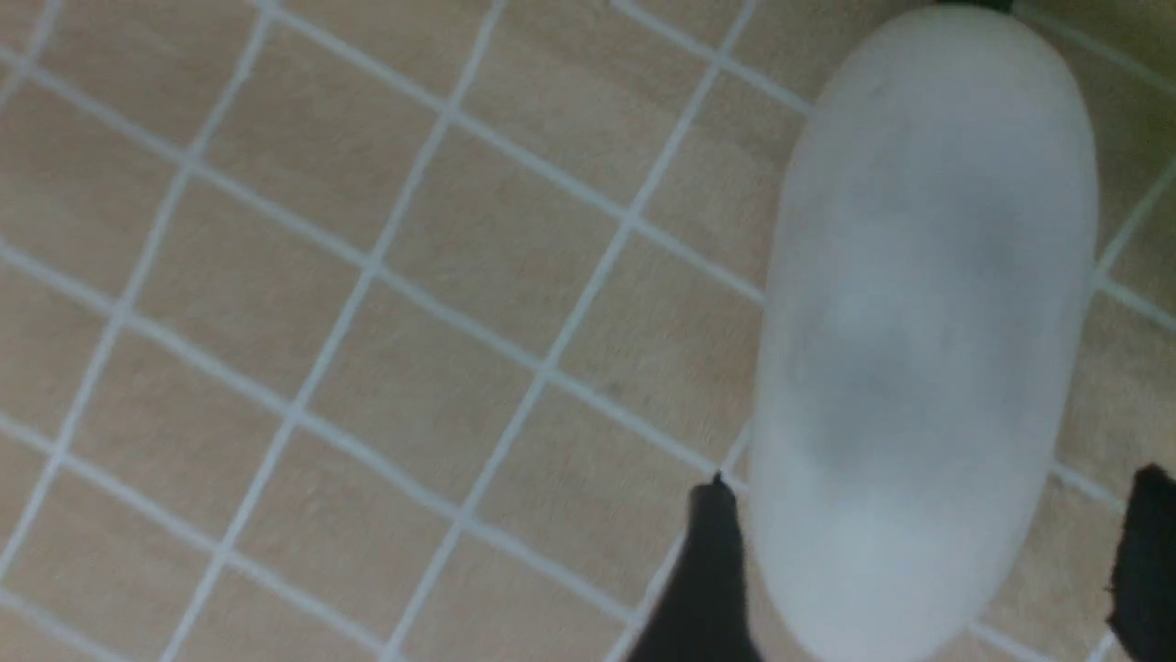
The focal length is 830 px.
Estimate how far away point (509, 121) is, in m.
0.199
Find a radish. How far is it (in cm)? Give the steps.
Pixel: (929, 277)
Edges: (764, 318), (1076, 357)
Size in the image = √((1076 - 764)² + (357 - 318)²) = 314 px
Actual size ≈ 6.0 cm
Depth = focal length · actual size / size in the image = 830 · 6.0 / 314 = 15.9 cm
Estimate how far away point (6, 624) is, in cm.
22.4
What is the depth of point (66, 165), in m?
0.209
